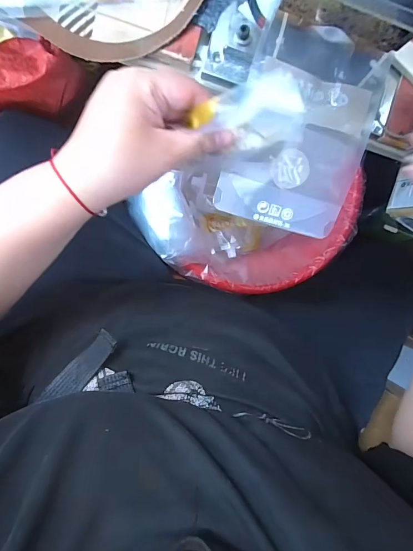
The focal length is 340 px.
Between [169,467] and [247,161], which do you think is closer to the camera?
[169,467]

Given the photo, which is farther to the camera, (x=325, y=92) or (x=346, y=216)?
(x=346, y=216)

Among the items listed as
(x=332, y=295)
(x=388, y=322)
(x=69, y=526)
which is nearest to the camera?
(x=69, y=526)

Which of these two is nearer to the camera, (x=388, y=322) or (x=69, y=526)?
(x=69, y=526)

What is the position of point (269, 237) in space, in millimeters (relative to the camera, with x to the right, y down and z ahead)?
(136, -82, 732)

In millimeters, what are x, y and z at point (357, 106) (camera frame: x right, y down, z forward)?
(131, -146, 295)

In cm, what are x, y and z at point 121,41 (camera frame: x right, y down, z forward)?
(-8.0, -22.2, 32.2)

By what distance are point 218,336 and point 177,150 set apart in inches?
7.11

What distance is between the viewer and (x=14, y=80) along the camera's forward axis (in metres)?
0.42

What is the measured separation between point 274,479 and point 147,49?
14.67 inches

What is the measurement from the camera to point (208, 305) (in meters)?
0.40

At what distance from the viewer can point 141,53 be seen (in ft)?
1.07

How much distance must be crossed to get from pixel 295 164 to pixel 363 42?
0.388 feet

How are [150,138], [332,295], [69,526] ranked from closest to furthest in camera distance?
[69,526]
[150,138]
[332,295]

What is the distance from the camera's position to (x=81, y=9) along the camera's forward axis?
0.32 m

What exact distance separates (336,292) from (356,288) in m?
0.03

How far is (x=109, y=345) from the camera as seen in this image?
28.6cm

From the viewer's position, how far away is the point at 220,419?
0.24m

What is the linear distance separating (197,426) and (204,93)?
0.763 feet

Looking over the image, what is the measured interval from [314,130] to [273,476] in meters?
0.27

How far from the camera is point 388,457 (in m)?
0.33

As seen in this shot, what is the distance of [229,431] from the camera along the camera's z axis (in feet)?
0.76

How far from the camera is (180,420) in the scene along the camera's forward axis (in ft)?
0.76
